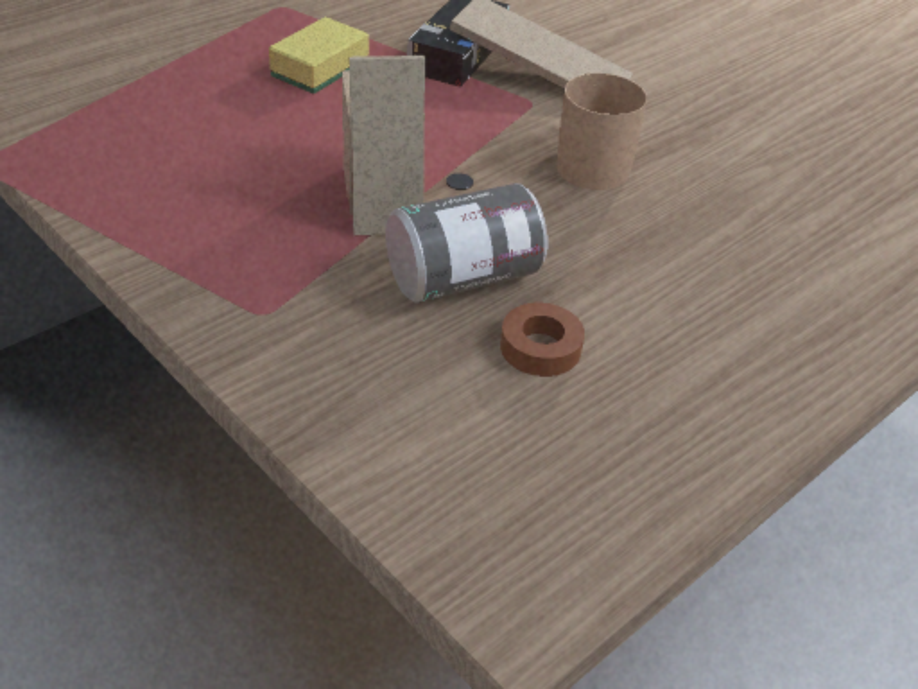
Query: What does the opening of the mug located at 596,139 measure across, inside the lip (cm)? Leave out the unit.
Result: 7.1
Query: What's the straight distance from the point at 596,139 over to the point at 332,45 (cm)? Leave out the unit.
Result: 30.8
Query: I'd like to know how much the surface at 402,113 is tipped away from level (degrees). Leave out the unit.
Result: 76
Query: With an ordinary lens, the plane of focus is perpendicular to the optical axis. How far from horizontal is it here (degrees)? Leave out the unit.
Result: 47
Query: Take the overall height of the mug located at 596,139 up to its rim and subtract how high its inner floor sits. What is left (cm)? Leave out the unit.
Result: 7.5
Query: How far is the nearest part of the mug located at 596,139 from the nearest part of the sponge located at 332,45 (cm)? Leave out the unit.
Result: 23.6
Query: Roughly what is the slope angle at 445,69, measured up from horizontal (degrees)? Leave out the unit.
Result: 90
